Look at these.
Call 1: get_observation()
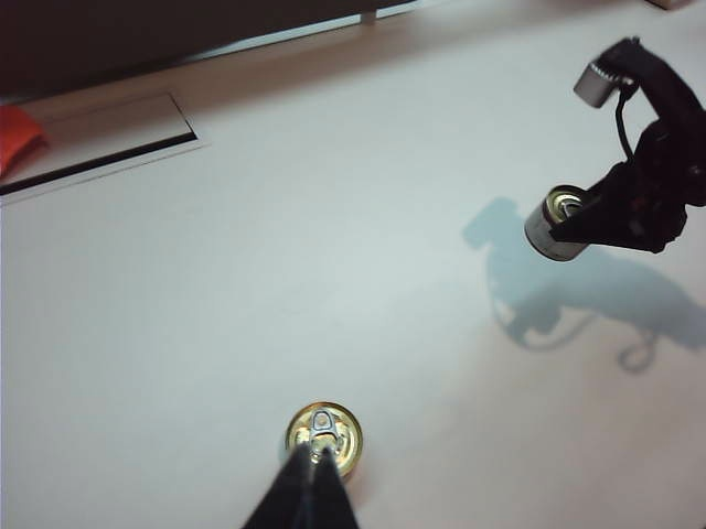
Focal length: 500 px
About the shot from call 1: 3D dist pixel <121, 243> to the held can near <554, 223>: 15.3 in.
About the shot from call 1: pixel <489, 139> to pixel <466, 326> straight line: 10.8 in.
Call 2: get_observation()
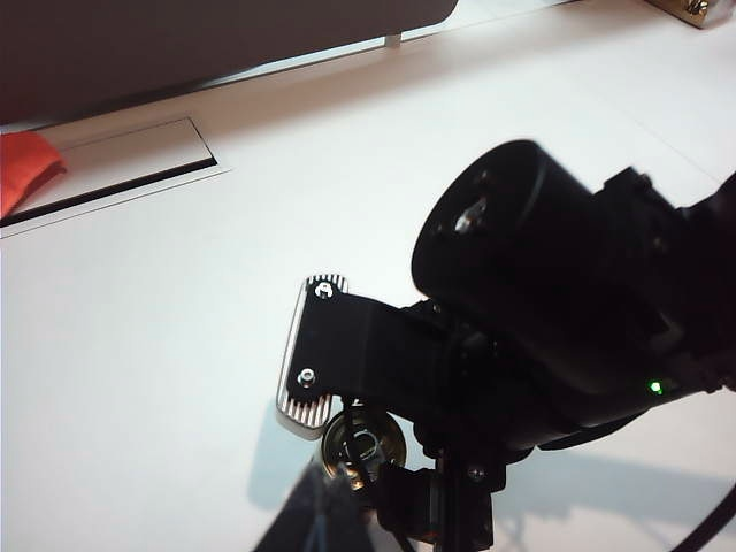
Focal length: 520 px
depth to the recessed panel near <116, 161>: 22.6 in.
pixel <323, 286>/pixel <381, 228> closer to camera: Pixel <323, 286>.
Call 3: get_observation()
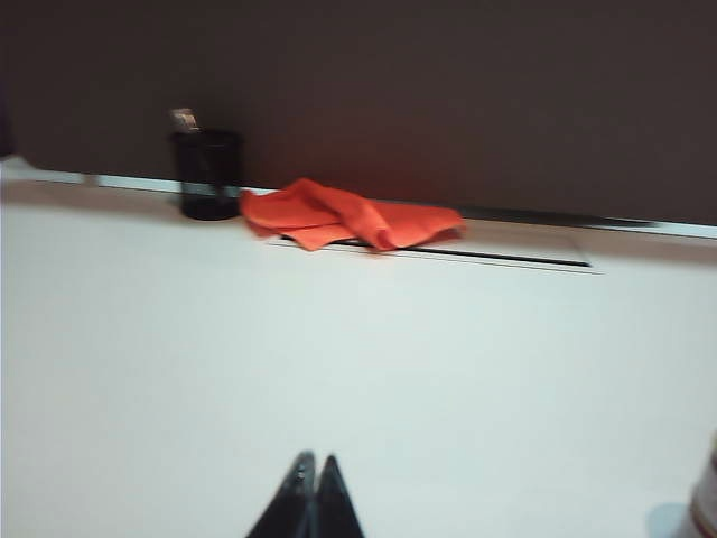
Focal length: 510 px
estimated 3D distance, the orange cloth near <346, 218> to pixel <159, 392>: 13.6 in.
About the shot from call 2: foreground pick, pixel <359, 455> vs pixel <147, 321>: Pixel <359, 455>.
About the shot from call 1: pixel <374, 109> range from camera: 25.0 in.
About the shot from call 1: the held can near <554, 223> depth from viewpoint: 15.7 in.
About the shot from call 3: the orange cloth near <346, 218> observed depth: 25.5 in.
